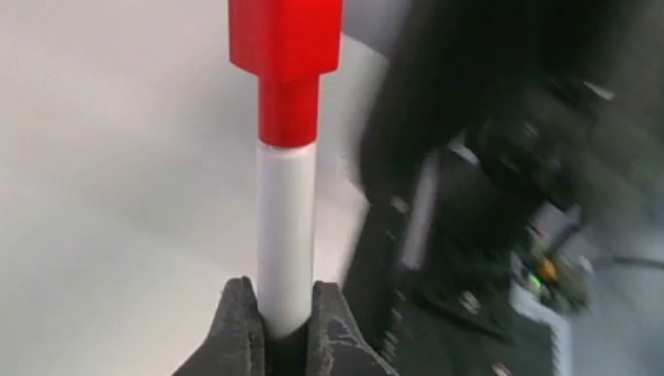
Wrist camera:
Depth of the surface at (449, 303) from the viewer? The depth is 19.1 inches.
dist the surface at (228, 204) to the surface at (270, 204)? It's about 15.1 inches.
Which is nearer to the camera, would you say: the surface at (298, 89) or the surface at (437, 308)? The surface at (298, 89) is nearer.
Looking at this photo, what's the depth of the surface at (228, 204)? That's 19.1 inches.
